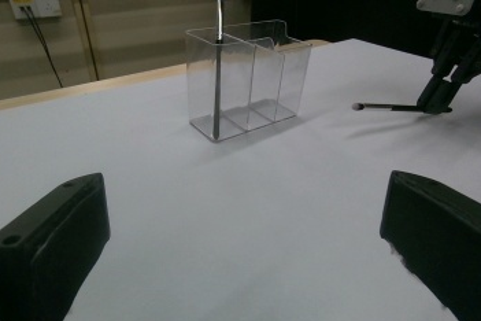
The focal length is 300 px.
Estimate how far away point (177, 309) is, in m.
0.172
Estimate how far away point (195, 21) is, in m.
1.635
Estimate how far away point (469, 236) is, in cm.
6.3
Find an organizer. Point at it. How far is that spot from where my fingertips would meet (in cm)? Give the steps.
Where the fingertips would meet: pixel (240, 184), depth: about 11.4 cm
Organizer: pixel (262, 67), depth: about 29.4 cm
Ahead = object depth - fingertip depth = 29.4 - 11.4 = 18.0 cm
Right of the fingertips: about 3.7 cm
Down from the fingertips: about -10.3 cm
Total distance = sqrt(ahead^2 + right^2 + down^2) = sqrt(18.0^2 + 3.7^2 + (-10.3)^2) = 21.1 cm
